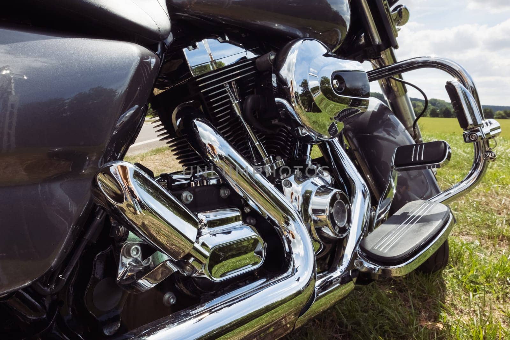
- the chrome engine cover located at x=172, y=232-to-spot at pixel x=418, y=152 depth gap: 41.9 cm
- the spot at pixel x=35, y=242-to-front fork located at x=397, y=94 depth gap: 76.5 cm
- the spot at pixel x=418, y=152 to the chrome engine cover located at x=172, y=232 straight line: 69.5 cm
- depth at the spot at pixel x=333, y=3: 112.2 cm
- Euclidean distance the spot at pixel x=35, y=242 to the front fork located at x=397, y=94: 113.3 cm
- camera range to the spot at pixel x=195, y=63: 98.7 cm
- spatial distance the spot at pixel x=195, y=63 to the spot at pixel x=333, y=3: 35.7 cm
